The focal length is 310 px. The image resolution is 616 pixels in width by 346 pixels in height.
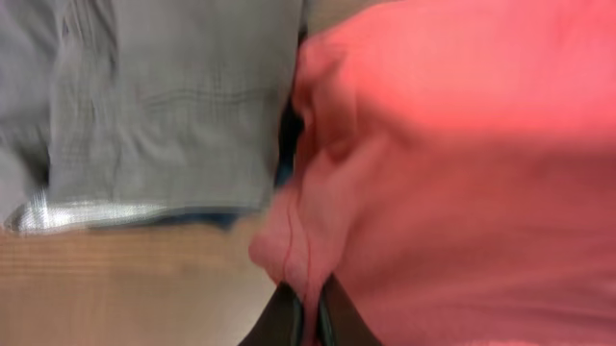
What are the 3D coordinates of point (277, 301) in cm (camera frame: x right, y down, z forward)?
(-0.7, 2.9, 7.1)

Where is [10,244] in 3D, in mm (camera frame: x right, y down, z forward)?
(-330, 78, 340)

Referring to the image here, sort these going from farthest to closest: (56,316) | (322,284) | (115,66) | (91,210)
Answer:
(56,316) > (115,66) > (91,210) > (322,284)

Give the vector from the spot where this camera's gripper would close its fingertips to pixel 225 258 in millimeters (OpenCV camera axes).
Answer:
(-92, 59, 246)

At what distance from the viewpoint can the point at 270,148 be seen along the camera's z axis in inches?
10.59

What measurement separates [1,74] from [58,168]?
83 millimetres

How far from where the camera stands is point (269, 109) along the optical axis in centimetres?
27.3

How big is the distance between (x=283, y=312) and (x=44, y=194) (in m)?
0.284

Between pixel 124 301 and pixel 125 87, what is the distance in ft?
0.732

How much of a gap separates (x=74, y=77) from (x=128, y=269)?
0.201 m

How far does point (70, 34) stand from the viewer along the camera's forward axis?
9.97 inches

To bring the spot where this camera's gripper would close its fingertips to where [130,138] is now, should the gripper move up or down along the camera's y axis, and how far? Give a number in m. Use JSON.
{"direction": "up", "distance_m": 0.063}

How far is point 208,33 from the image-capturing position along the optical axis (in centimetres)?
27.3

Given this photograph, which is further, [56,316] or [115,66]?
[56,316]

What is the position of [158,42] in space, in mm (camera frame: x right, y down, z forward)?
(-139, -120, 283)

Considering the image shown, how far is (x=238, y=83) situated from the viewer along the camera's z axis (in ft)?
0.897

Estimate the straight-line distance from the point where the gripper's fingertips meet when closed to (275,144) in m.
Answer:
0.191

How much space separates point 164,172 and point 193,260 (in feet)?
0.414

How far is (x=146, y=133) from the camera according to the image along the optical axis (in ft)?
0.881

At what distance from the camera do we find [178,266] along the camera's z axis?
1.112 ft

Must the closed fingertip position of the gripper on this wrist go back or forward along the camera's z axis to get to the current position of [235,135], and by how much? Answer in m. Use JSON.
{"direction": "forward", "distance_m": 0.168}

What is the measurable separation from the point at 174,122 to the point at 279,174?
4.21 inches

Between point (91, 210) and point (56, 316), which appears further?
point (56, 316)

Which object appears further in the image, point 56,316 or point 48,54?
point 56,316

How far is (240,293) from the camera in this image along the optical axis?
1.099 feet

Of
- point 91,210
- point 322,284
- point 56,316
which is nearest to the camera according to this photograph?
point 322,284

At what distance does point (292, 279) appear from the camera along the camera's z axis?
8.2 centimetres
